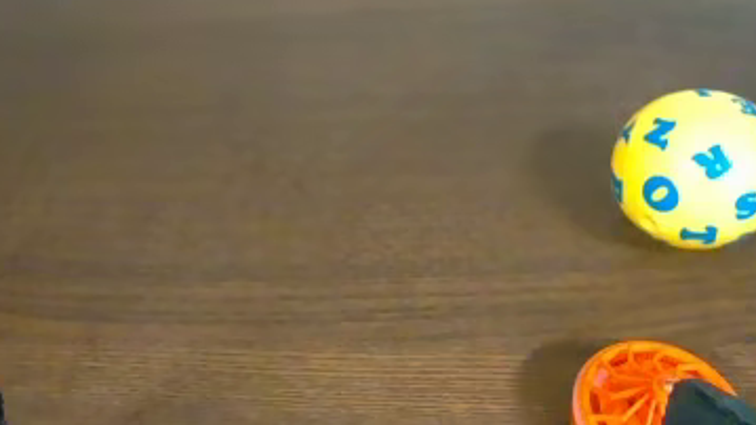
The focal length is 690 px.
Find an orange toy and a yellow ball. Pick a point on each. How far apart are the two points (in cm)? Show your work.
Orange toy: pixel (632, 369), depth ≈ 22.7 cm
Yellow ball: pixel (700, 152), depth ≈ 25.3 cm
Difference in the image plane ≈ 8.2 cm
Depth difference = 25.3 - 22.7 = 2.6 cm
Total distance = sqrt(difference in the image plane^2 + depth difference^2) = sqrt(8.2^2 + 2.6^2) = 8.6 cm
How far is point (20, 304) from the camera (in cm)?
31.0
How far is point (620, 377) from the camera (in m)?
0.226
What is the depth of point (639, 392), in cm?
22.0
